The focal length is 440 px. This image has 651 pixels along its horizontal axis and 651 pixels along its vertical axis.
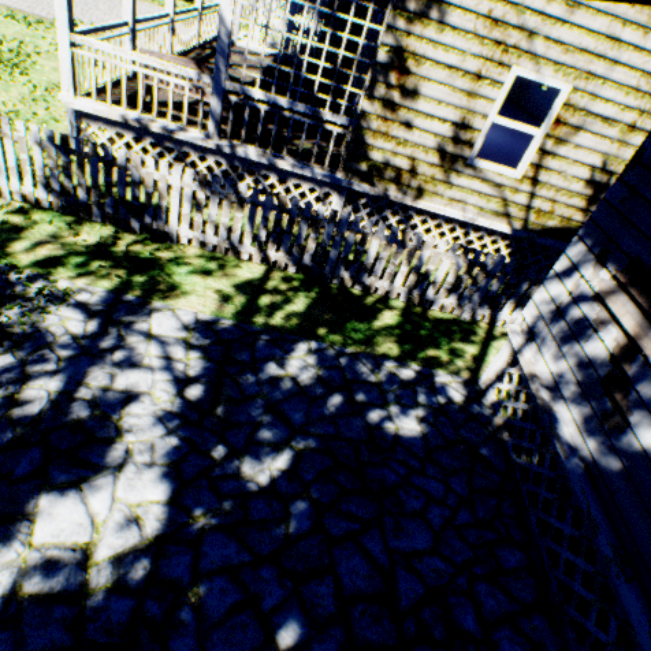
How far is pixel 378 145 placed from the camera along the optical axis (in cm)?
763

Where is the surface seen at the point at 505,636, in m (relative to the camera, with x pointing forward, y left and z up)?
(3.88, -1.55, -2.67)

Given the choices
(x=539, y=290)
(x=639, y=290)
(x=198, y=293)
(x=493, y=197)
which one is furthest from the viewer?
(x=493, y=197)

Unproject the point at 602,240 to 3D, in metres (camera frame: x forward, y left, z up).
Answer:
(4.54, -2.87, 0.90)

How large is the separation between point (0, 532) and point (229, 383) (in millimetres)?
2372

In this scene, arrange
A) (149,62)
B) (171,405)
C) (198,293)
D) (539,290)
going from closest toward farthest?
(171,405) < (539,290) < (198,293) < (149,62)

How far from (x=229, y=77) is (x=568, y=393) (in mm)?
7429

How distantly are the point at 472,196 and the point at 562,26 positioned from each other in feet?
9.13

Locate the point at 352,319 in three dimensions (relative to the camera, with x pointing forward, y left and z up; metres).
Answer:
(6.69, -0.40, 0.11)

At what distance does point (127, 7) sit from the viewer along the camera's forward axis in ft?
28.1

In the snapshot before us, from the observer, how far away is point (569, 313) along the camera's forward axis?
15.7 ft

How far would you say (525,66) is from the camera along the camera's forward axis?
6.75 metres

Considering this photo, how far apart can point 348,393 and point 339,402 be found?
212mm

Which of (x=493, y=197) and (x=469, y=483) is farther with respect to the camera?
(x=493, y=197)

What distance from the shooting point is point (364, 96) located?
23.9 feet

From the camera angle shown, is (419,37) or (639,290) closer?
(639,290)

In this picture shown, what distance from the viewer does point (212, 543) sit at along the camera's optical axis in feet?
12.4

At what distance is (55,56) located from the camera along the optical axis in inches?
481

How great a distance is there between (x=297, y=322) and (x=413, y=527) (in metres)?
3.06

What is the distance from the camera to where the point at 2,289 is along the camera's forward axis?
17.2ft

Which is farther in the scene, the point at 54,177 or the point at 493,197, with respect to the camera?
the point at 493,197

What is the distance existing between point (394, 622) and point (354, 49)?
40.9 ft

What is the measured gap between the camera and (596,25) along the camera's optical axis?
6367 millimetres
